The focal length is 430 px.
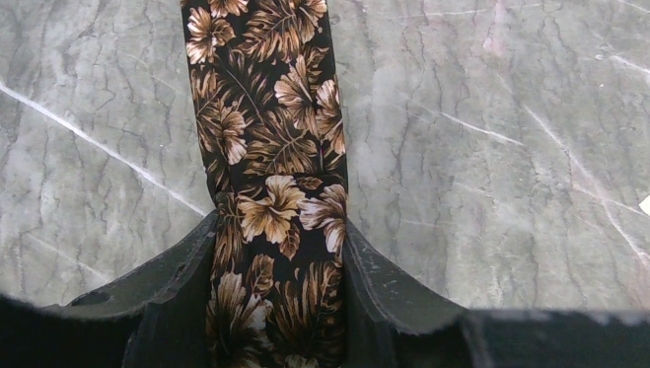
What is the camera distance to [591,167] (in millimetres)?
159

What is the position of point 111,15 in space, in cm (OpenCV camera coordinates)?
(-9.1, -7.2, 17.3)

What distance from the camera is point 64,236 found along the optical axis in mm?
156

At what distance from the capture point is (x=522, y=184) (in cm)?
15.8

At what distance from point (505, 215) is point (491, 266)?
0.063ft

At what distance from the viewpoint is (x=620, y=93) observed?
0.538 feet

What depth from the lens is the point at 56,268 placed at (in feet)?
0.50

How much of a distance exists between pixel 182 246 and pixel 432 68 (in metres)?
0.12

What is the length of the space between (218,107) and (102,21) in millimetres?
70

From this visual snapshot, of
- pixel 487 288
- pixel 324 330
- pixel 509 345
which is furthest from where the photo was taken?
pixel 487 288

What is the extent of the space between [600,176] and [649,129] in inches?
1.04

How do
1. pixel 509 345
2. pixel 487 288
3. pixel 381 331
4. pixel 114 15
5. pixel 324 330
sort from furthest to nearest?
pixel 114 15 > pixel 487 288 > pixel 324 330 > pixel 381 331 > pixel 509 345

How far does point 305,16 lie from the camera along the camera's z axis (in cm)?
16.4

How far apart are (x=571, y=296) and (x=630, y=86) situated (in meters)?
0.08

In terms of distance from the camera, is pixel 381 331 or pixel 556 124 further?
pixel 556 124

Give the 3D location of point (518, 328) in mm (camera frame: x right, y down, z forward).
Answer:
(15, 11, 34)

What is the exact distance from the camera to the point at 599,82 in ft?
0.54

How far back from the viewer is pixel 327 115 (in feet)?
0.52

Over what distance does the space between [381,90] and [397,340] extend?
129 mm

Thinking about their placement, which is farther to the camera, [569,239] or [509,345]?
[569,239]

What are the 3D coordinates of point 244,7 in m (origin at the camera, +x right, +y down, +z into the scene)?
(-0.032, -0.070, 0.164)

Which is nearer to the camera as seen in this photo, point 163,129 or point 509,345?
point 509,345

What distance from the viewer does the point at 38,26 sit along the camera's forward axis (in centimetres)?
17.3
